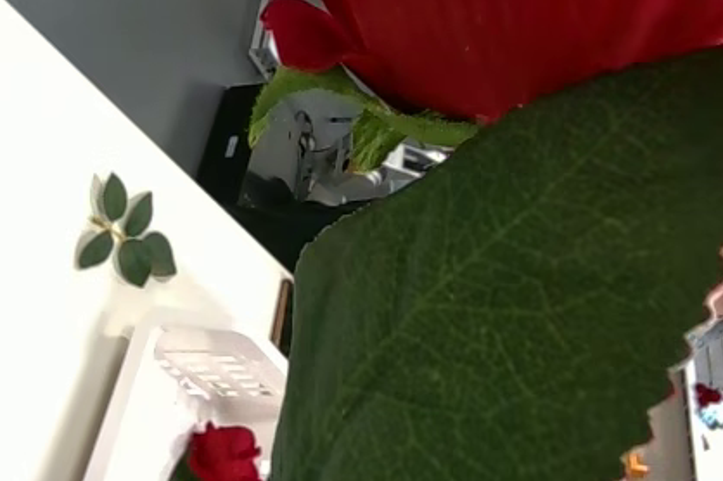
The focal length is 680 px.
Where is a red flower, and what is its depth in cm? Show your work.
Pixel: (220, 459)
Endpoints: (189, 458), (256, 458)
Size in pixels = 256 - 189 = 67 px
True size ~ 7.2 cm
Distance from the camera = focal length * true size / size in pixels = 680 * 7.2 / 67 = 73.1 cm
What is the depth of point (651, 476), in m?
4.809
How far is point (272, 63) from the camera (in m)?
2.693
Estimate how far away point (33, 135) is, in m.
0.544
